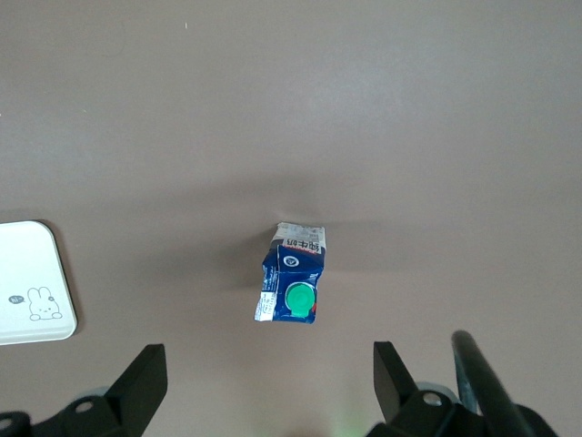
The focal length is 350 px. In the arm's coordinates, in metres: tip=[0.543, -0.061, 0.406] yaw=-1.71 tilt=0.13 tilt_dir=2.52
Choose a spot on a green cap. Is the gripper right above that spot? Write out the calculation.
Green cap: at (297, 298)
Going straight down, the gripper lands at: (298, 198)
Error right in the image ≈ 0.005 m
Error up in the image ≈ -0.074 m
Image right, in the arm's axes = (cos(yaw), sin(yaw)) = (cos(-1.71), sin(-1.71)) = (-0.139, -0.990)
Image up, in the arm's axes = (-sin(yaw), cos(yaw)) = (0.990, -0.139)
Move = error right * image right + error up * image up = 0.005 * (-0.139, -0.990) + (-0.074) * (0.990, -0.139) = (-0.074, 0.005) m
Target = tip + move = (0.543, -0.061) + (-0.074, 0.005) = (0.469, -0.056) m
Length of the move = sqrt((-0.074)^2 + 0.005^2) = 0.074 m
Lined up (within 0.02 m)? 0.074 >= 0.02, so no
